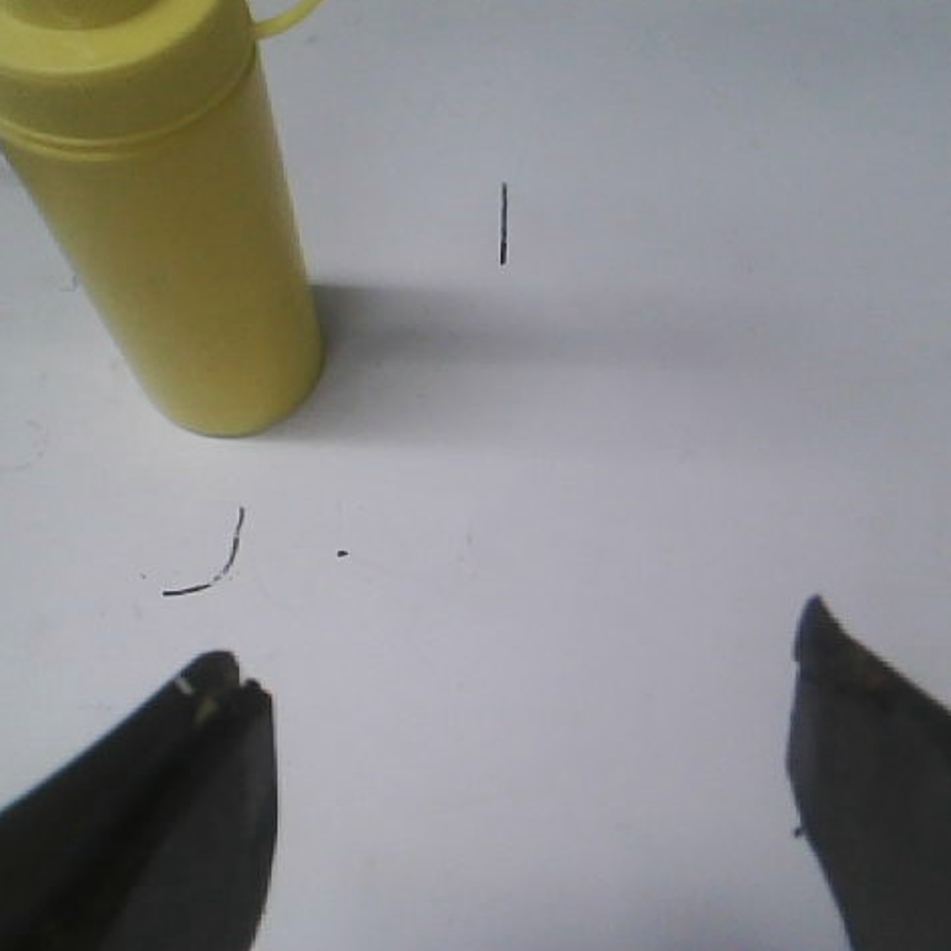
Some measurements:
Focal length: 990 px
Q1. Gripper's trailing side when heading for the seasoning bottle near (151, 218), camera view: left or right?
A1. right

Q2. In a top-to-bottom list of what's in the photo, would the seasoning bottle near (151, 218) be placed after the scuff near (234, 551)?
A2. no

Q3. If you crop this photo from the bottom edge upward, is the seasoning bottle near (151, 218) the last of the two to be cut away, compared with the scuff near (234, 551)?
A3. yes

Q4. Would the scuff near (234, 551) be on the left or right hand side of a person looking over the camera's shoulder?
A4. left

